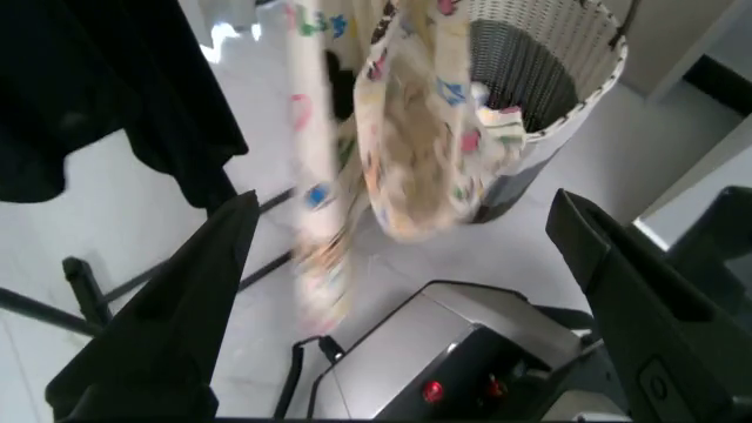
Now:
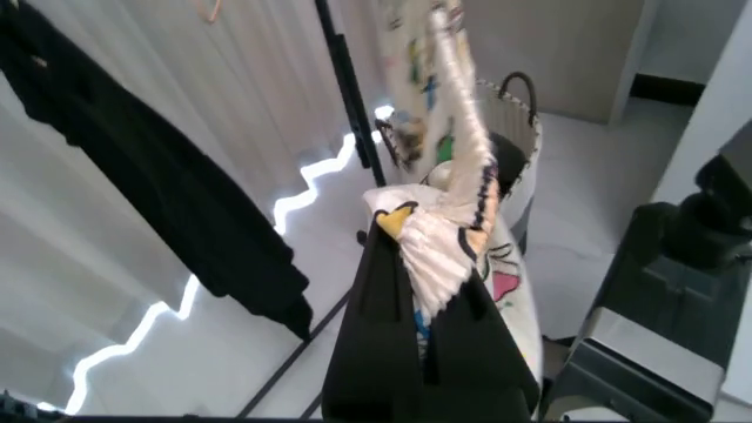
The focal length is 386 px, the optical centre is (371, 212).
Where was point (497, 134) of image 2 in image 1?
[551, 53]
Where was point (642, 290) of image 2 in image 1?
[720, 290]
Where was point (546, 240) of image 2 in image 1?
[542, 196]
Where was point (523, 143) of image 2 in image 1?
[586, 70]
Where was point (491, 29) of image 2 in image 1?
out of view
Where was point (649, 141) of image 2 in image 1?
[680, 132]
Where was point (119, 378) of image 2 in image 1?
out of view
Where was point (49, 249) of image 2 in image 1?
out of view
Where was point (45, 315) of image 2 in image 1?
out of view
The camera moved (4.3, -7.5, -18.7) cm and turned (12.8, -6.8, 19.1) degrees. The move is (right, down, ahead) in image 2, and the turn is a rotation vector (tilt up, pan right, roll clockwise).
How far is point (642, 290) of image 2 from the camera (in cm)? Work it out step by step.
Match in image 1: (720, 290)
Lens distortion: small
Corrected for the turn = (720, 290) rotated by (-12.8, 6.8, -19.1) degrees = (854, 248)
Shift in x = 854 - 642 = 212 px
Pixels from centre = 854 - 371 = 483 px
Depth = (focal length * move right - pixels from centre * move ahead) / shift = (386 * 4.3 - 483 * (-18.7)) / 212 = (1659.8 - (-9032.1)) / 212 = 10691.9 / 212 = 50.4 cm
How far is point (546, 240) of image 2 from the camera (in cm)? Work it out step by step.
Match in image 1: (542, 196)
Lens distortion: small
Corrected for the turn = (542, 196) rotated by (-12.8, 6.8, -19.1) degrees = (598, 216)
Shift in x = 598 - 546 = 52 px
Pixels from centre = 598 - 371 = 227 px
Depth = (focal length * move right - pixels from centre * move ahead) / shift = (386 * 4.3 - 227 * (-18.7)) / 52 = (1659.8 - (-4244.9)) / 52 = 5904.7 / 52 = 113.6 cm
